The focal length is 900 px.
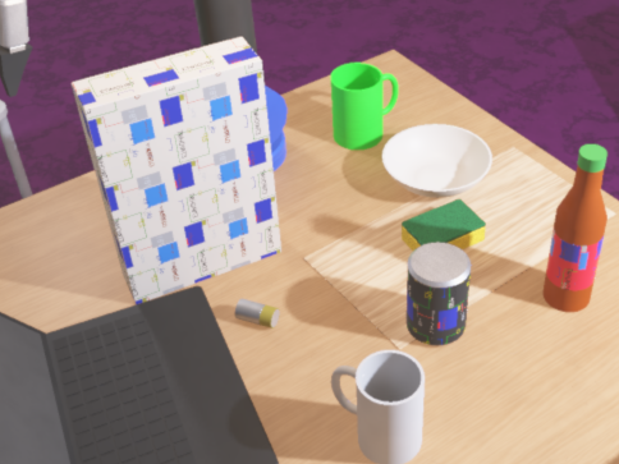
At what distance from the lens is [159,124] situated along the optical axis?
40.24 inches

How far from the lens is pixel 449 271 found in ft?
3.379

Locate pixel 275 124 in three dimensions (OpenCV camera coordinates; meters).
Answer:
(-0.050, -0.159, 1.327)

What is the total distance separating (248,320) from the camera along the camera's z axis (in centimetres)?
112.9

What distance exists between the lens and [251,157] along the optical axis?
1.108 meters

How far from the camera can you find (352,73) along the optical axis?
1.386 m

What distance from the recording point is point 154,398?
1047 mm

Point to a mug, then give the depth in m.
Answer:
(361,106), 1.338 m

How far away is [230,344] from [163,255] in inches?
5.61

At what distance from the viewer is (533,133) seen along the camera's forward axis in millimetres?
2818

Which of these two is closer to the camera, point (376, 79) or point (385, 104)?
point (376, 79)

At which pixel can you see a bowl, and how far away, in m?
(436, 160), 1.353 m

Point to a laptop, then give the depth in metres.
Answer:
(82,413), 1.038 metres

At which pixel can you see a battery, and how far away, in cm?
(257, 313), 112.0 cm

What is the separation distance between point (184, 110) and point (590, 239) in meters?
0.492

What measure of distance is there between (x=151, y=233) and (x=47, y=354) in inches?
7.44

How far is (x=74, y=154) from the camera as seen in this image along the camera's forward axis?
2867 millimetres

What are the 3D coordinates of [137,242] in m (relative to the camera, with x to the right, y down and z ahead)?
(-0.210, 0.012, 1.113)

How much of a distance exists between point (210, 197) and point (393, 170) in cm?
31.5
